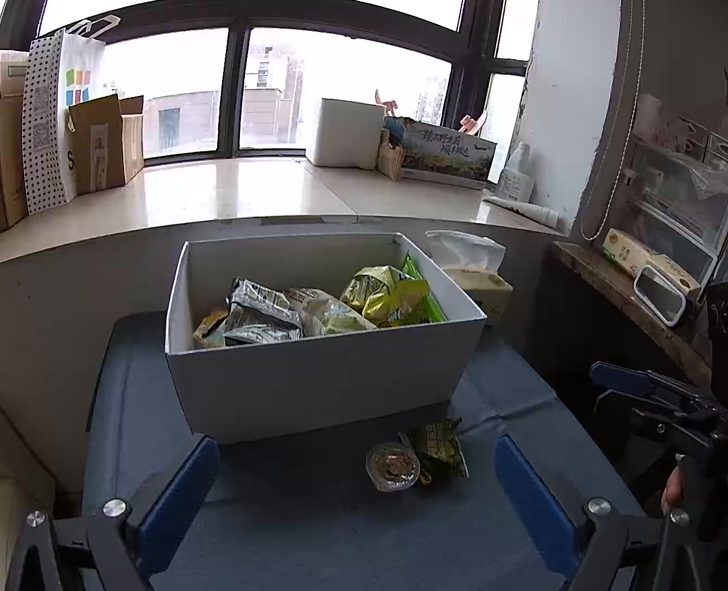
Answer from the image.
<question>When you look at this photo, can you tell me which of the two, the spot at pixel (x=411, y=179) or the white open box at pixel (x=310, y=376), is positioned farther away from the camera that took it?</question>
<answer>the spot at pixel (x=411, y=179)</answer>
<question>How far is the blue-covered table at pixel (x=310, y=560) to the cup at pixel (x=393, y=466)? A rough figure will do. Spell it out.</question>
<answer>eleven centimetres</answer>
<question>If I drew a straight line from the white open box at pixel (x=310, y=376) to the spot at pixel (x=391, y=381), how long would it be? A rough figure will do. Spell it out.</question>
<answer>eight centimetres</answer>
<question>what depth is the blue-covered table at pixel (x=310, y=560) at
A rough figure will do. Spell it out.</question>
<answer>twenty centimetres</answer>
<question>Say which is more distant from the camera: the cup at pixel (x=393, y=466) or the spot at pixel (x=289, y=164).</question>
<answer>the spot at pixel (x=289, y=164)</answer>
<question>Which object lies further away from the lens, the spot at pixel (x=391, y=381) or the spot at pixel (x=443, y=107)?</question>
<answer>the spot at pixel (x=443, y=107)</answer>
<question>closest to cam between the spot at pixel (x=499, y=554) and the spot at pixel (x=550, y=342)?</question>
<answer>the spot at pixel (x=499, y=554)</answer>
<question>What is the Euclidean distance between the spot at pixel (x=411, y=179) and the spot at pixel (x=443, y=107)? A rough figure will do. Spell it out.</question>
<answer>forty-four centimetres</answer>
